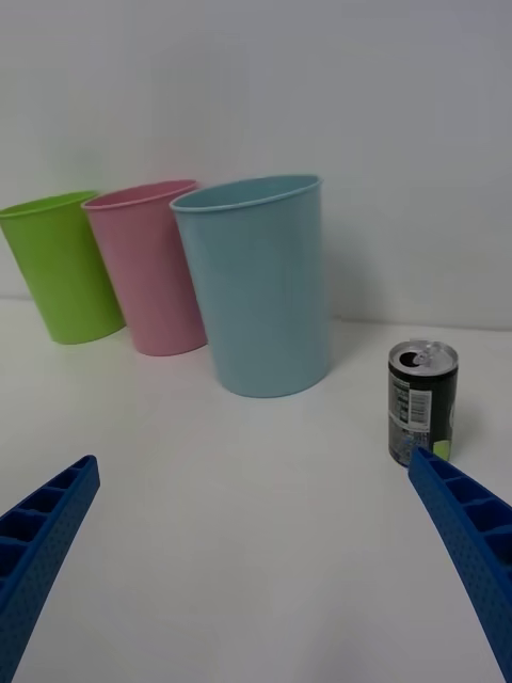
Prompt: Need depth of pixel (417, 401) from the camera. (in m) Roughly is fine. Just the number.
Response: 0.32

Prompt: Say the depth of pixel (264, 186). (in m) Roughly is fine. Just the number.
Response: 0.51

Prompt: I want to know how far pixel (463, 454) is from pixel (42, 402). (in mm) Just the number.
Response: 503

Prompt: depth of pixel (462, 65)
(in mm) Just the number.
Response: 427

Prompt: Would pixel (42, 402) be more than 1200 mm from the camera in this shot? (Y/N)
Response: N

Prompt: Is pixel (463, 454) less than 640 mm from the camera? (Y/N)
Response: Y

